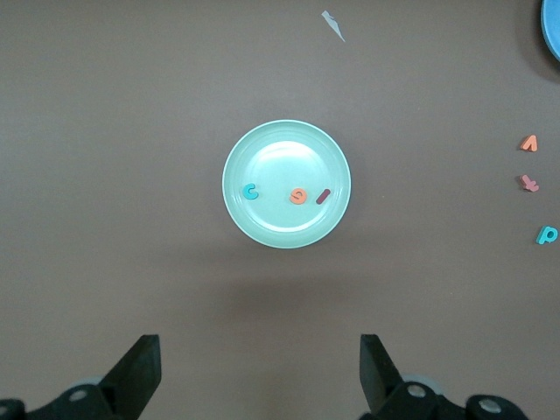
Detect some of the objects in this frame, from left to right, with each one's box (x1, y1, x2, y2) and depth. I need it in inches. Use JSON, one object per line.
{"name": "mint green plate", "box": [222, 120, 351, 248], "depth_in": 21.2}
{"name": "blue letter C", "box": [242, 183, 259, 200], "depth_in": 21.1}
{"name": "white paper scrap", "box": [321, 10, 346, 42], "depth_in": 20.2}

